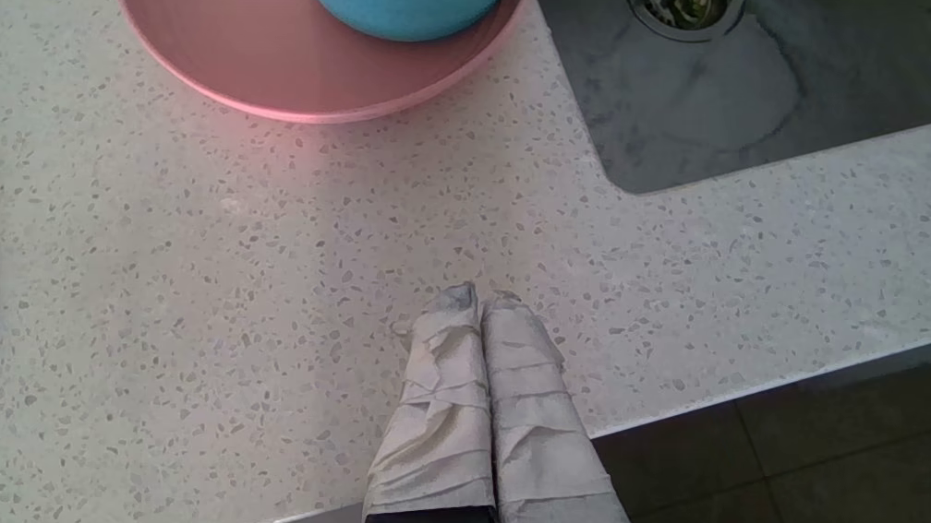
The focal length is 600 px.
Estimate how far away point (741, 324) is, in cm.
26.1
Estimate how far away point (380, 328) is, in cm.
26.3
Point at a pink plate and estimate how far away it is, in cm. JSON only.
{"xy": [284, 73], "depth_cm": 29.1}
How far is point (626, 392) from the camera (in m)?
0.254
